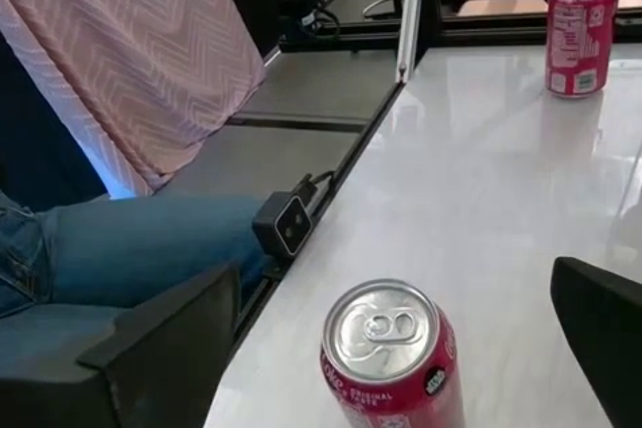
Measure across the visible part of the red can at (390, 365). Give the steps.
True size ≈ 6.2 cm
Endpoints: (321, 365), (456, 365)
Apparent size = 456 - 321 = 135 px
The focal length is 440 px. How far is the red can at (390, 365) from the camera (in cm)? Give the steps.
Distance from the camera = focal length * true size / apparent size = 440 * 6.2 / 135 = 20.2 cm
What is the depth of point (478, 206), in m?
0.416
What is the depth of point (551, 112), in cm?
49.7
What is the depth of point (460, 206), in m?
0.422
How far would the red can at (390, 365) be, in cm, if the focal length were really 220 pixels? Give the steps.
Distance from the camera = focal length * true size / apparent size = 220 * 6.2 / 135 = 10.1 cm
